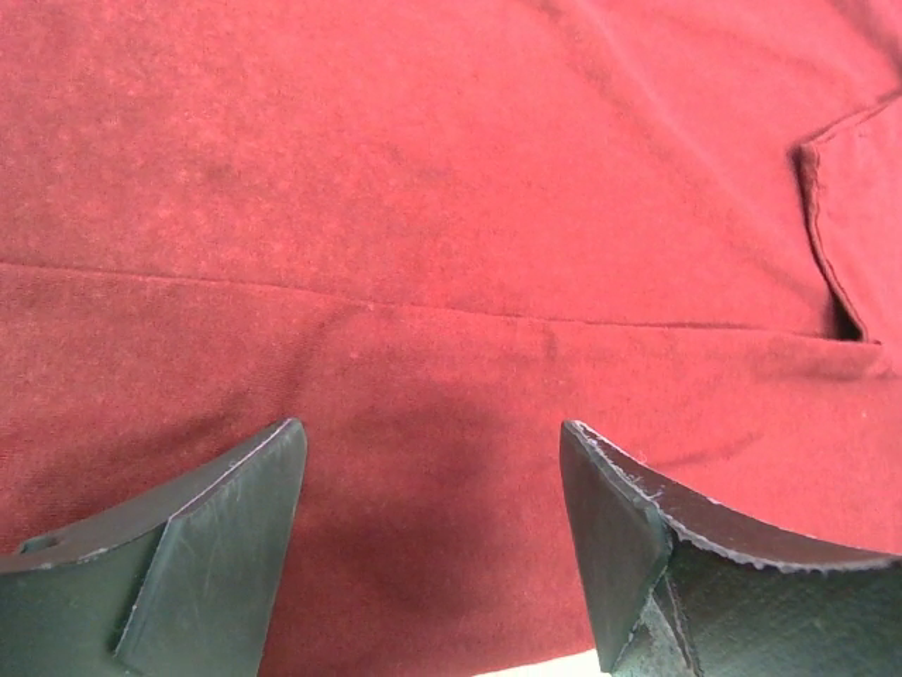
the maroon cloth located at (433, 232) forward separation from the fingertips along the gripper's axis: 0.064 meters
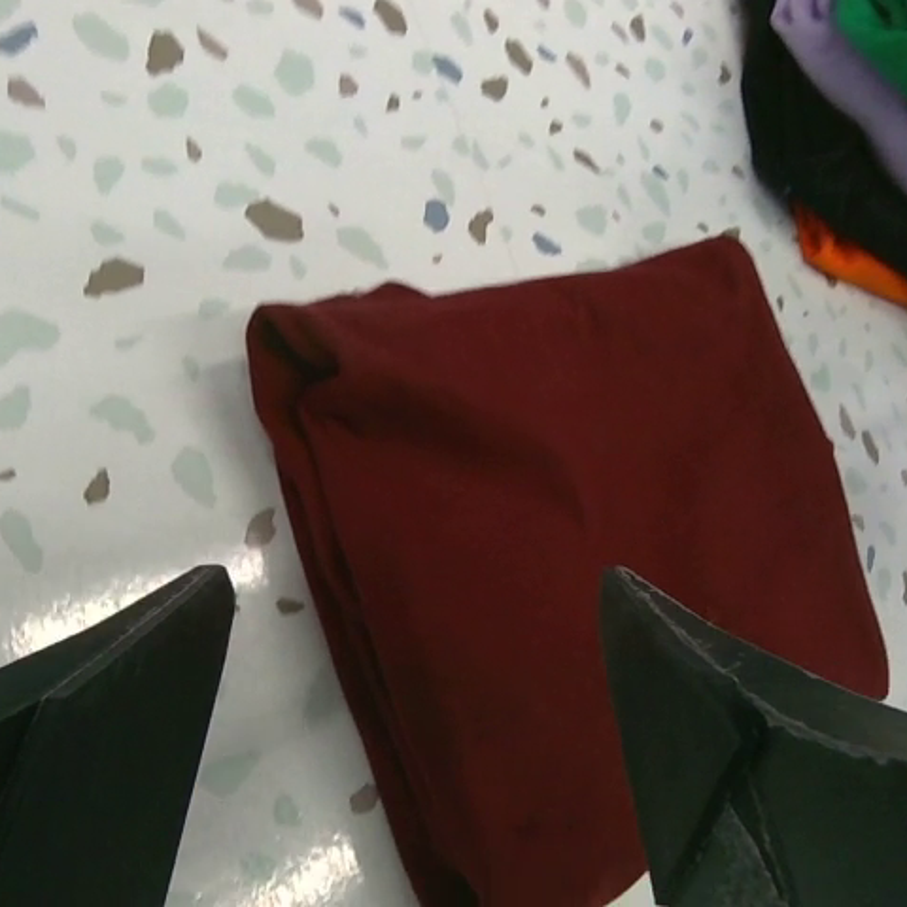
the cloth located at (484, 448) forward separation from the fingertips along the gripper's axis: 0.081 meters
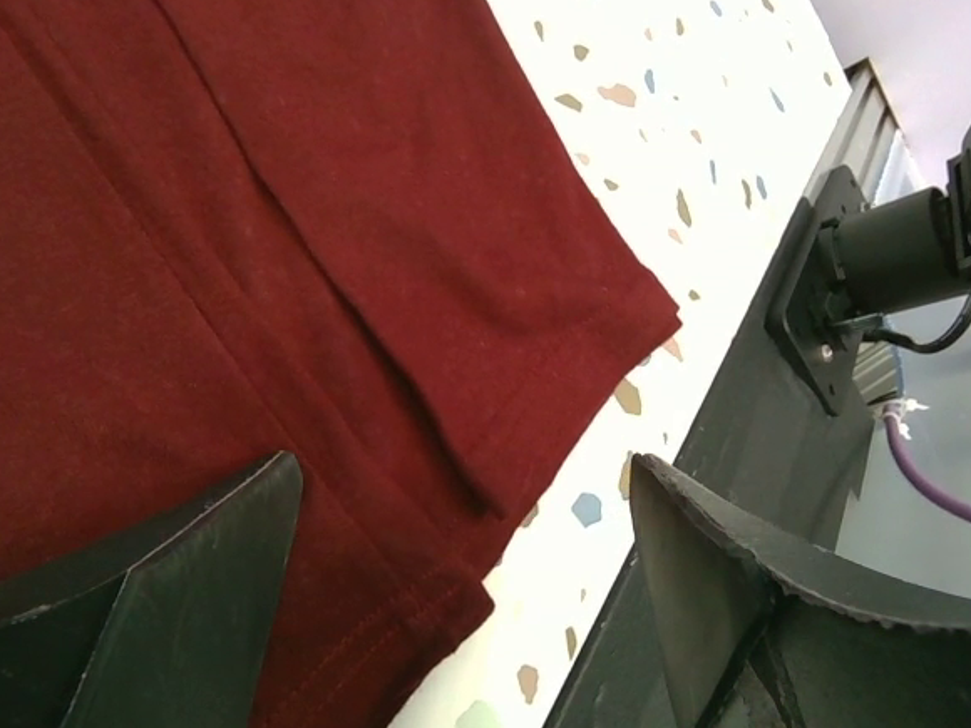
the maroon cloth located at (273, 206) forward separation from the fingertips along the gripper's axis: 0.057 meters
